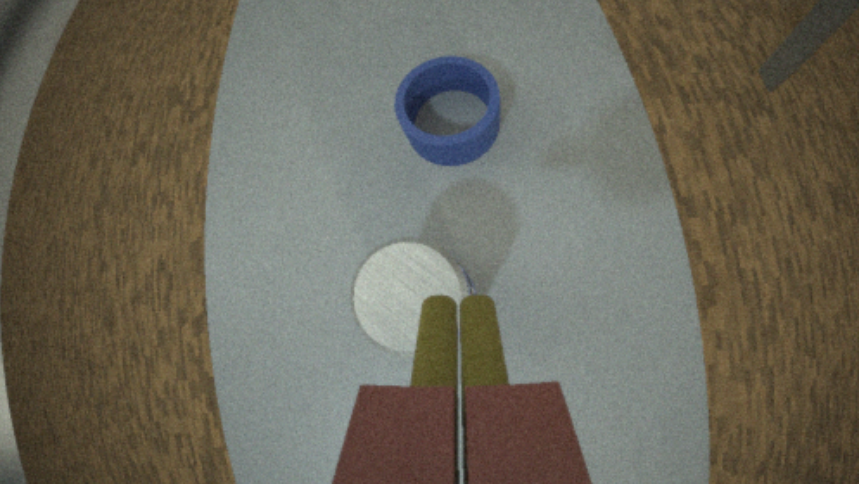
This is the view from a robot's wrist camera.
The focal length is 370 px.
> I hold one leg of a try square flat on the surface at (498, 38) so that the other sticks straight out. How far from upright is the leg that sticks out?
~0°
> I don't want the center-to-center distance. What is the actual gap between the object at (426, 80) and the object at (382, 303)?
~8.8 centimetres
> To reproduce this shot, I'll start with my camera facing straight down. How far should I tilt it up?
~14°
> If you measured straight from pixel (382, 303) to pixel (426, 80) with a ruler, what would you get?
~22.0 centimetres
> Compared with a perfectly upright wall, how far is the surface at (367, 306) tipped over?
~90°
